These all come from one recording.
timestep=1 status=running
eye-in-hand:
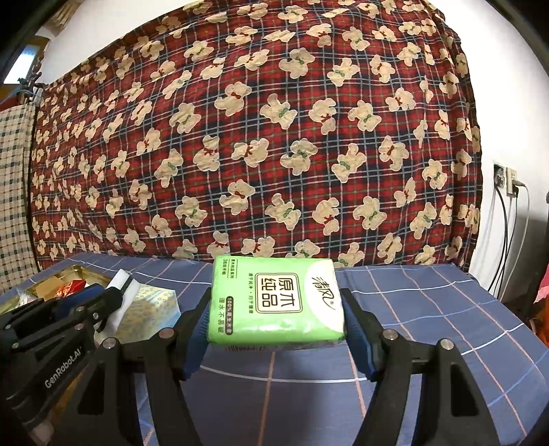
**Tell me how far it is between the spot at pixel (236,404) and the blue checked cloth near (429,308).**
314 mm

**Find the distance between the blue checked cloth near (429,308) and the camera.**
268 mm

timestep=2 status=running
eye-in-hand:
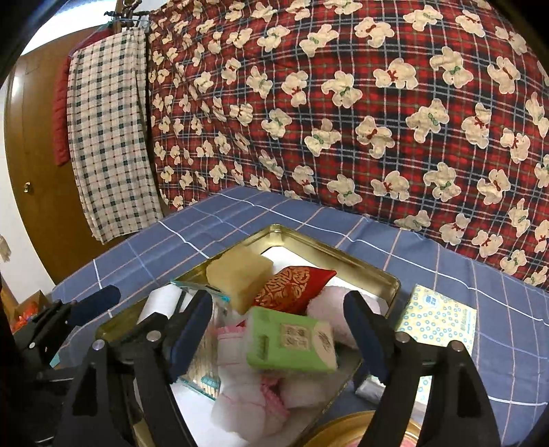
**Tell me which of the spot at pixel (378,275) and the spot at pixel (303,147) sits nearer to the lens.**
the spot at pixel (378,275)

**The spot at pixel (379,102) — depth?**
268 mm

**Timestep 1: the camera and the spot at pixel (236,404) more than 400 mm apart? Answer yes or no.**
no

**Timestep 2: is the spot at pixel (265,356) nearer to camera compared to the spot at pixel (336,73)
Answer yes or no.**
yes

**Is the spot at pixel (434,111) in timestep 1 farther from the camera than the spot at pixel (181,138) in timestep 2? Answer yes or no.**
no

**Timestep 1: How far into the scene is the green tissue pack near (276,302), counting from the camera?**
96 mm

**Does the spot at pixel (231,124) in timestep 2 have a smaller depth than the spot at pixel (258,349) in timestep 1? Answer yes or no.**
no

